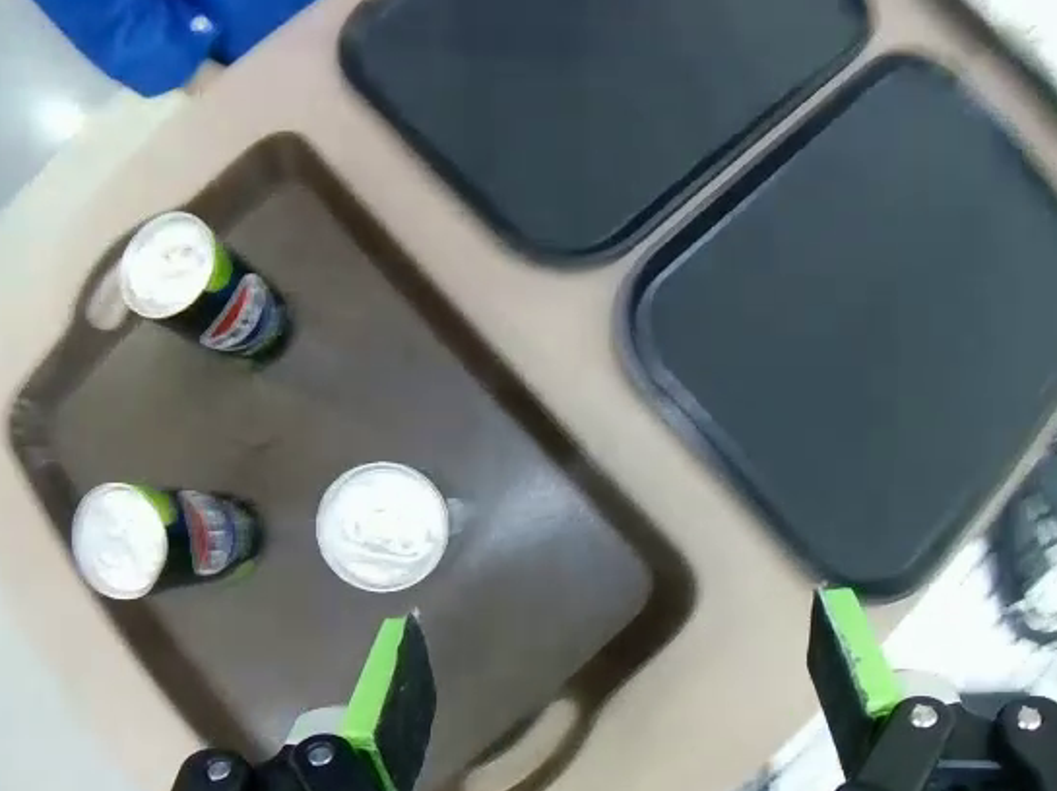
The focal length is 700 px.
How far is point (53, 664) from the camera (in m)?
0.350
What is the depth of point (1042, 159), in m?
0.447
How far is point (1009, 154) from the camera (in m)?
0.442
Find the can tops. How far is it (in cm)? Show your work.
Pixel: (383, 524)
Edge pixels: (383, 462), (383, 592)
Size in pixels = 592 − 462 = 130 px
Real size ≈ 5.2 cm
Depth = focal length × real size ÷ size in pixels = 700 × 5.2 ÷ 130 = 28.0 cm
